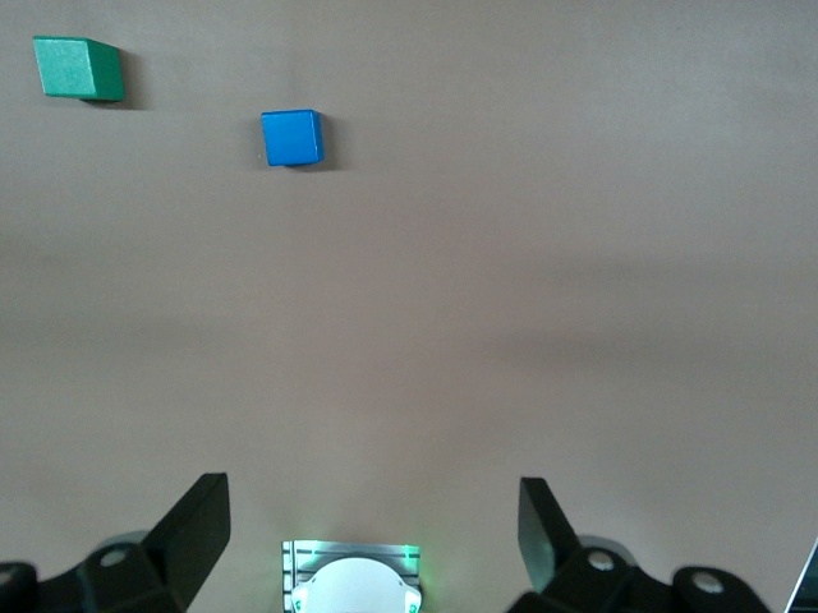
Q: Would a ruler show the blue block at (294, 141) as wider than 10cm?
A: Nope.
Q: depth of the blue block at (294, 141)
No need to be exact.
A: Approximately 48cm.
